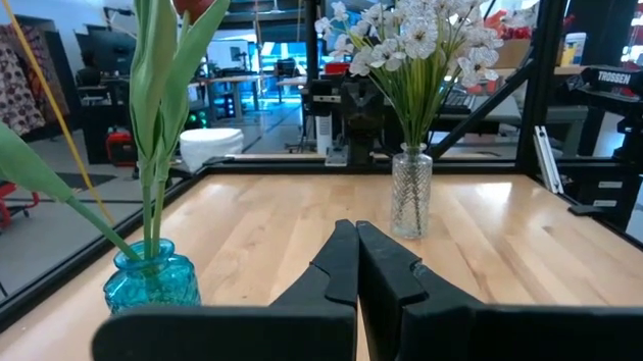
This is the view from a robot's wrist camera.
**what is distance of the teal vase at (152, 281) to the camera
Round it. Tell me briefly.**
Its depth is about 8 inches.

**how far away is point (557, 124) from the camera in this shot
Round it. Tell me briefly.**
I'd say 107 inches.

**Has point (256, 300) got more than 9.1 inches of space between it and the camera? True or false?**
true

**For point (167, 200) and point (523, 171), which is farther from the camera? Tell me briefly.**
It's point (523, 171).

